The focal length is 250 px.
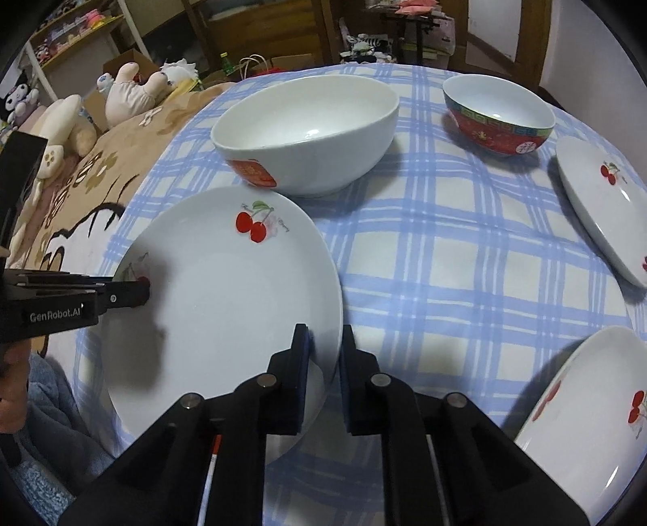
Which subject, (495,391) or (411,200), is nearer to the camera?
(495,391)

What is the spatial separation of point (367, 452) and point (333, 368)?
5.4 cm

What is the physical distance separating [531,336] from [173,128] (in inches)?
19.75

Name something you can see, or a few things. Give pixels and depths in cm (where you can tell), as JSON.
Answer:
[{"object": "red patterned bowl", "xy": [497, 117]}, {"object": "white bowl", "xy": [307, 133], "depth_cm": 19.7}, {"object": "large white plate", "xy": [226, 291], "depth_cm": 15.6}]

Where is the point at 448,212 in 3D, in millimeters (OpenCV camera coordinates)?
(81, -36, 144)

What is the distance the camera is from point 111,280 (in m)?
0.146

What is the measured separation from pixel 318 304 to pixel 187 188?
0.185 m

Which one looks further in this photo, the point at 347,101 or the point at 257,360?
the point at 347,101

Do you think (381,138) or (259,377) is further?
(381,138)

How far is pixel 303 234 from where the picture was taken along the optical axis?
13.7 centimetres

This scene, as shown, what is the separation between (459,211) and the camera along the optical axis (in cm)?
14.3

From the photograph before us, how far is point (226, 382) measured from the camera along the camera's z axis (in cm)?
13.1

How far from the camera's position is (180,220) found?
168 mm

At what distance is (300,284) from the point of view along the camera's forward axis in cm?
13.8

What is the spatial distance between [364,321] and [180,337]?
0.408 feet

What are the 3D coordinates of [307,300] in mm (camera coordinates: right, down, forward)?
(-8, 17, 132)

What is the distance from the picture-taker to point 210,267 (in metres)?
0.166

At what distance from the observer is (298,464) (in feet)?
0.337
